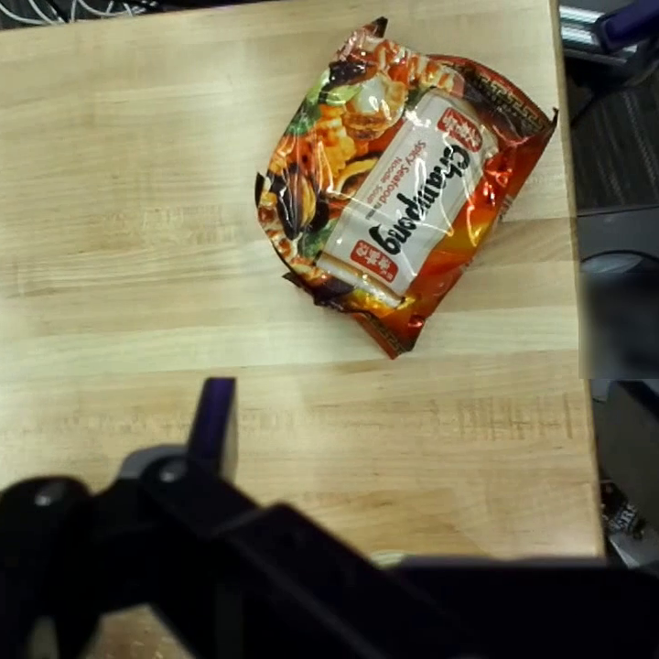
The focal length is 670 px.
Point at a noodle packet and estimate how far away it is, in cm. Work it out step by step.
Location: (414, 140)
Edge pixels: (309, 293), (469, 60)
Size in pixels = sqrt((469 - 309)^2 + (293 - 60)^2) = 283 px
True size: about 16.3 cm
Depth = focal length * true size / size in pixels = 670 * 16.3 / 283 = 38.6 cm
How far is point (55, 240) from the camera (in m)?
0.437
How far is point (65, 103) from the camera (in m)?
0.441
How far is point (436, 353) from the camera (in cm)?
40.9
